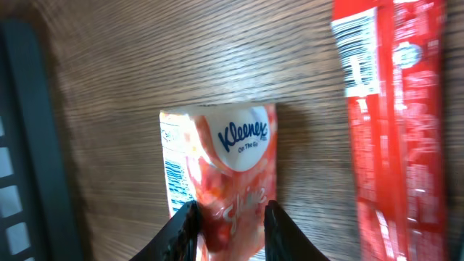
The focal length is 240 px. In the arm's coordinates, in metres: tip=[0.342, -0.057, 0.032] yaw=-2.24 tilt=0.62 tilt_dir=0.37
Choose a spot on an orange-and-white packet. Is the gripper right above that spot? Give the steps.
Orange-and-white packet: pixel (220, 138)
Where the gripper would land: (230, 214)
Error right in the picture ≈ 0.000 m
Error up in the picture ≈ 0.033 m
Picture right, in the arm's axes = (cos(yaw), sin(yaw)) = (cos(-2.24), sin(-2.24)) = (-0.620, -0.784)
Picture up, in the arm's axes = (-sin(yaw), cos(yaw)) = (0.784, -0.620)
Move = error right · picture right + error up · picture up = 0.000 · (-0.620, -0.784) + 0.033 · (0.784, -0.620) = (0.026, -0.020) m
Target = tip + move = (0.342, -0.057) + (0.026, -0.020) = (0.368, -0.077) m
Length of the move = √(0.026² + (-0.020)²) = 0.033 m
Lined up (within 0.02 m)? 0.033 ≥ 0.02, so no
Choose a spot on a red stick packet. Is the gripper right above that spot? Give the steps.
Red stick packet: pixel (387, 31)
Where the gripper would land: (230, 214)
Error right in the picture ≈ 0.047 m
Error up in the picture ≈ 0.071 m
Picture right, in the arm's axes = (cos(yaw), sin(yaw)) = (cos(-2.24), sin(-2.24)) = (-0.620, -0.784)
Picture up, in the arm's axes = (-sin(yaw), cos(yaw)) = (0.784, -0.620)
Move = error right · picture right + error up · picture up = 0.047 · (-0.620, -0.784) + 0.071 · (0.784, -0.620) = (0.027, -0.081) m
Target = tip + move = (0.342, -0.057) + (0.027, -0.081) = (0.369, -0.138) m
Length of the move = √(0.027² + (-0.081)²) = 0.085 m
Lined up (within 0.02 m)? 0.085 ≥ 0.02, so no
